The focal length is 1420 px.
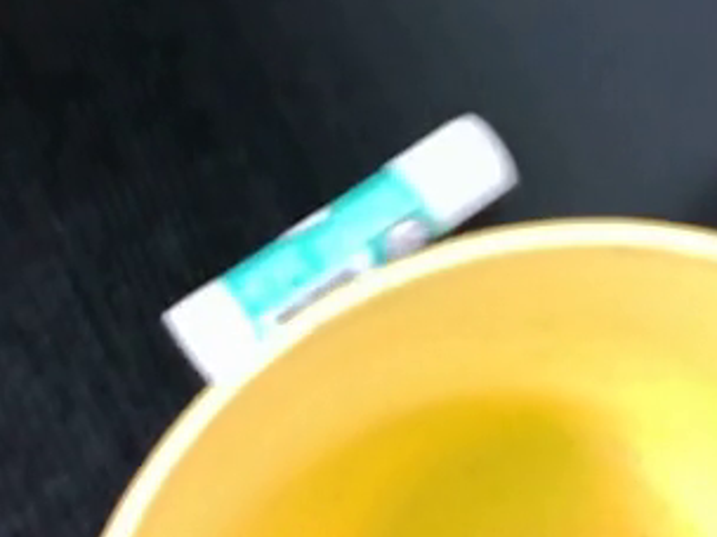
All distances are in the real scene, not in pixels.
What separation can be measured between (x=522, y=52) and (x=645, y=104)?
3.4 centimetres

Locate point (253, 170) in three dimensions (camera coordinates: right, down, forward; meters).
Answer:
(-0.026, -0.024, 0.351)

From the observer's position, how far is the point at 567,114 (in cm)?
35.9

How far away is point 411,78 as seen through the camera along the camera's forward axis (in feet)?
1.18

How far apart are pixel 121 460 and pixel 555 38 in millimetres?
152

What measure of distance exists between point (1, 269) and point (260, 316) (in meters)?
0.07

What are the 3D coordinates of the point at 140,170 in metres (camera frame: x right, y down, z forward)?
(-0.053, -0.024, 0.351)

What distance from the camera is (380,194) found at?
0.33 m

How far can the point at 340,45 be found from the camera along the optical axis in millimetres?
363

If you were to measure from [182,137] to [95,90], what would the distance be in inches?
0.99

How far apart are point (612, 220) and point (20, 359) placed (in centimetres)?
14.5

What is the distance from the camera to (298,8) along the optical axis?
14.40 inches

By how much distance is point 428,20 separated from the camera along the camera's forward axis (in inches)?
14.40

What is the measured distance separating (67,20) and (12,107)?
0.088ft

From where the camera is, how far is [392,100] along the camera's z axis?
358mm

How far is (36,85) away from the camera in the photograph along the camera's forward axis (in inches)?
14.06

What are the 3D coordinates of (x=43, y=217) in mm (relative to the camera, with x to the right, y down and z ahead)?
(-75, -12, 346)

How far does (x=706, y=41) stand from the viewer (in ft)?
1.20
